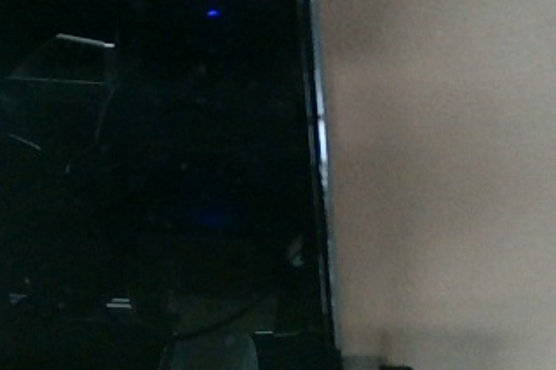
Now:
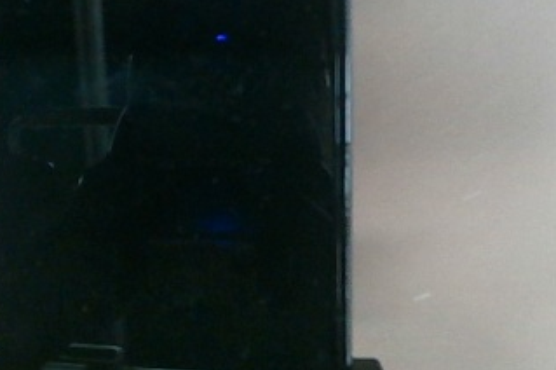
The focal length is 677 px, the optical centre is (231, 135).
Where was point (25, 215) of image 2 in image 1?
moved
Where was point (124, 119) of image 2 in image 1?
moved
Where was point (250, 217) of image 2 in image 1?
moved
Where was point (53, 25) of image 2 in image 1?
moved
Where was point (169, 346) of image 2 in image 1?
moved
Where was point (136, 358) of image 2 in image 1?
moved
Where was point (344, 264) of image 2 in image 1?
moved
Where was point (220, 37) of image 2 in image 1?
moved
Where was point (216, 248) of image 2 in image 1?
moved
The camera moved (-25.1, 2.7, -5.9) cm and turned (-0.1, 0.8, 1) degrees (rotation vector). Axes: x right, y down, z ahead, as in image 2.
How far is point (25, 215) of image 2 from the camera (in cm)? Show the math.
In image 1: it moved, so can't triangulate
Depth ≈ 12.4 cm
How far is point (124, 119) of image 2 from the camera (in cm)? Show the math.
In image 1: it moved, so can't triangulate
Depth ≈ 11.6 cm
